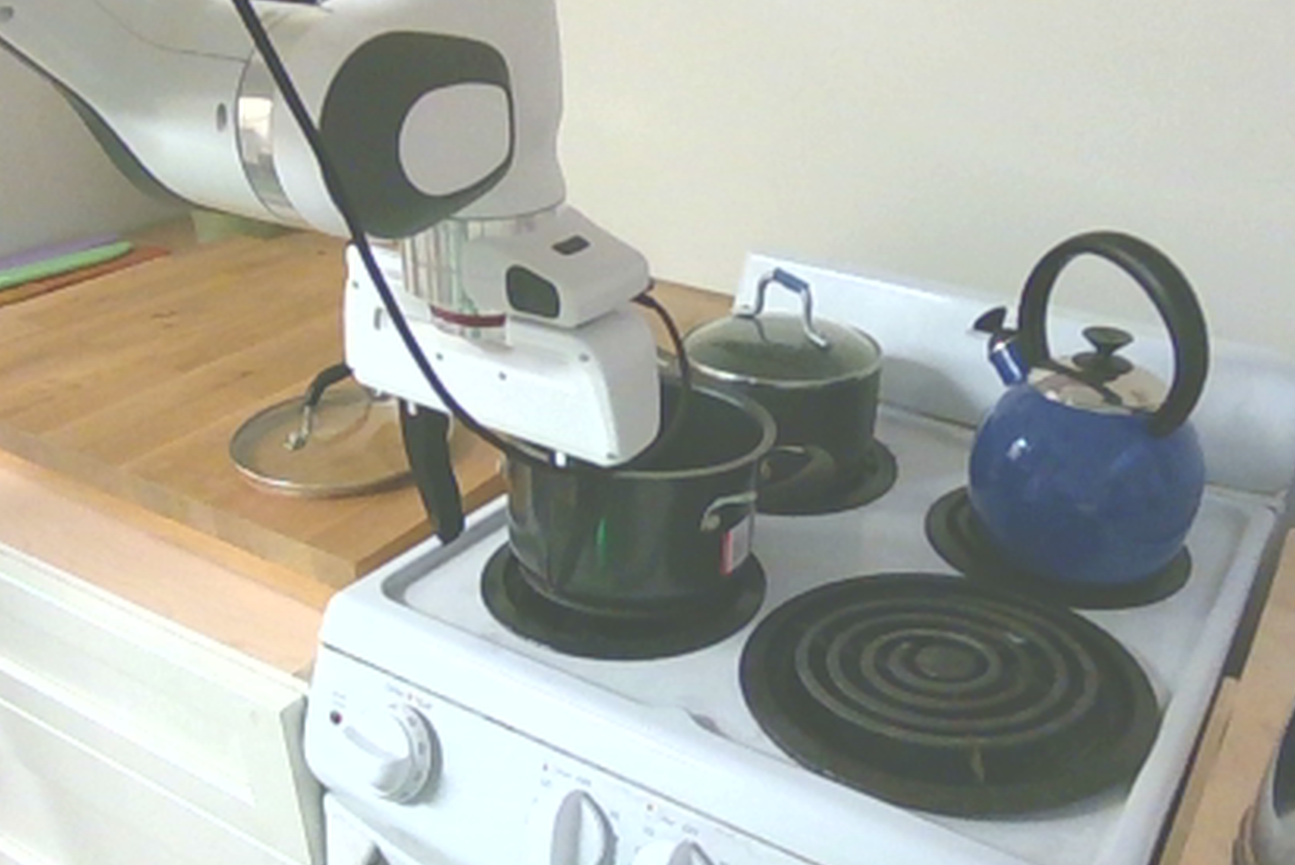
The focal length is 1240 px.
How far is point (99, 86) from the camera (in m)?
0.522
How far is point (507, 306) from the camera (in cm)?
60.8
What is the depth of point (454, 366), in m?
0.672
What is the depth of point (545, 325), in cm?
60.1
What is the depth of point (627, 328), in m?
0.624
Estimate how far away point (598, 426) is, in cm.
62.4
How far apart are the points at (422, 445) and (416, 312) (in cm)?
8.7
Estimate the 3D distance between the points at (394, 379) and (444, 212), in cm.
19.0
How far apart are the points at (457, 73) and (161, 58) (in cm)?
12.9
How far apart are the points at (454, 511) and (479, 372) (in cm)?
12.2
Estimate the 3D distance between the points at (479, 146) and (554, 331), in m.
0.103
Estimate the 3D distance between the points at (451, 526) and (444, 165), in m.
0.283
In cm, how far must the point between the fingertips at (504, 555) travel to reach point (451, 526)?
4.1
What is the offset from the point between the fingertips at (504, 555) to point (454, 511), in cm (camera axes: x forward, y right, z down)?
1.3, -3.2, -2.6
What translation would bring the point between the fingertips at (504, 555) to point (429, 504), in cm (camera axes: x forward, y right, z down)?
0.3, -4.6, -3.0
